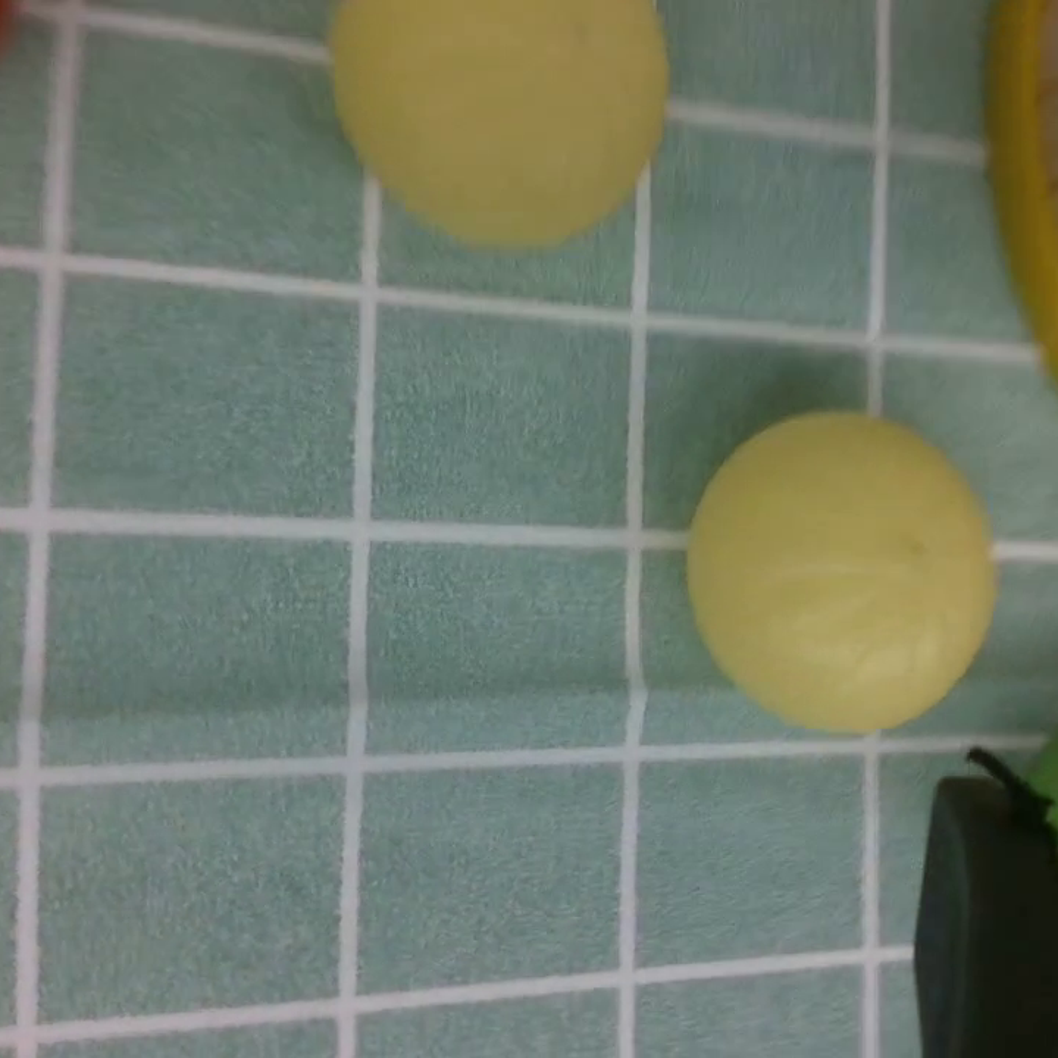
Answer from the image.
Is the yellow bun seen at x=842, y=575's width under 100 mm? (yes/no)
yes
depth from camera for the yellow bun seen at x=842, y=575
8.3 in
